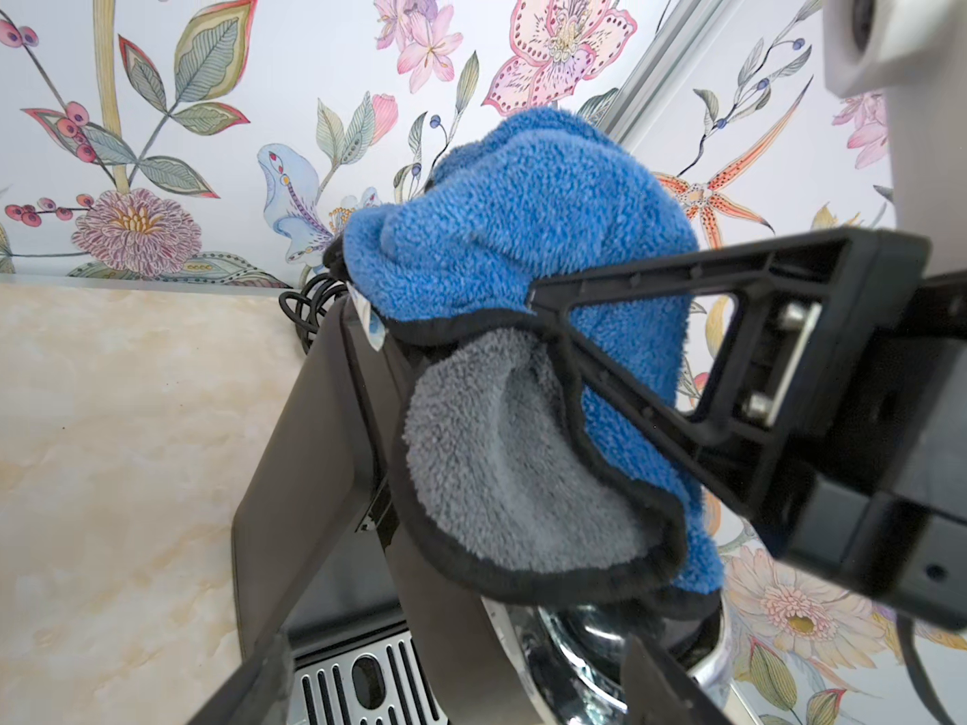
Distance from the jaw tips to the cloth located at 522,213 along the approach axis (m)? 0.071
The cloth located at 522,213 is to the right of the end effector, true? yes
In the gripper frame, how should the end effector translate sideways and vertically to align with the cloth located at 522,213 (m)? right: 0.017, then up: 0.074
